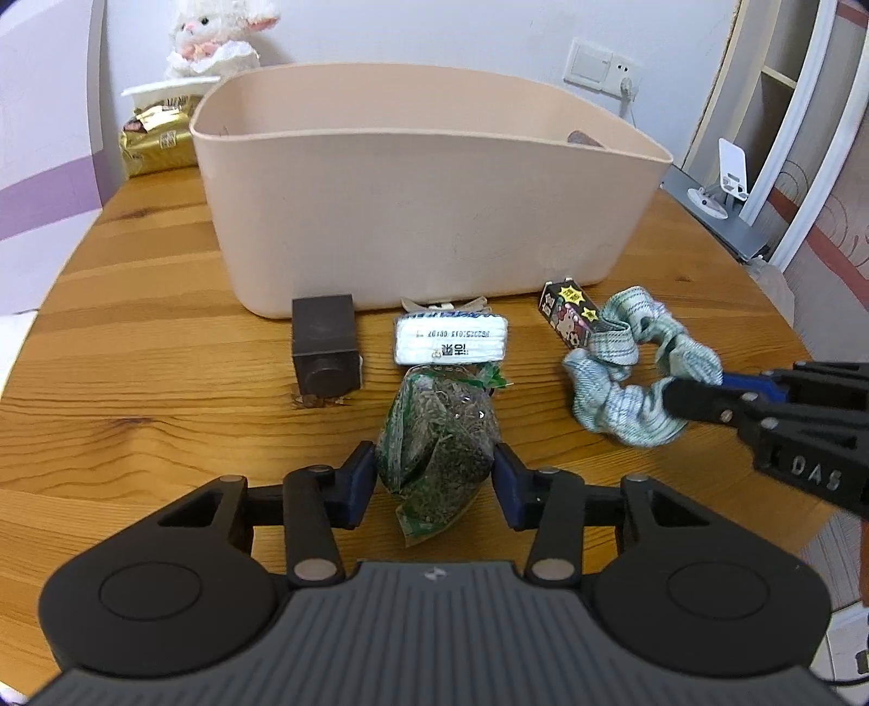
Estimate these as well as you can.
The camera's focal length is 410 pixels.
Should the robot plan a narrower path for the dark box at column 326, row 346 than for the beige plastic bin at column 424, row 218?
yes
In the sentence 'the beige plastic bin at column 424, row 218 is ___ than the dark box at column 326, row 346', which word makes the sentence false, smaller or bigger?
smaller
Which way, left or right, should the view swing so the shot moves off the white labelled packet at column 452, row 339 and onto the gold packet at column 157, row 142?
left
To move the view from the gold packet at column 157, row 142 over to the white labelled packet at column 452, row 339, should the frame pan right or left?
right
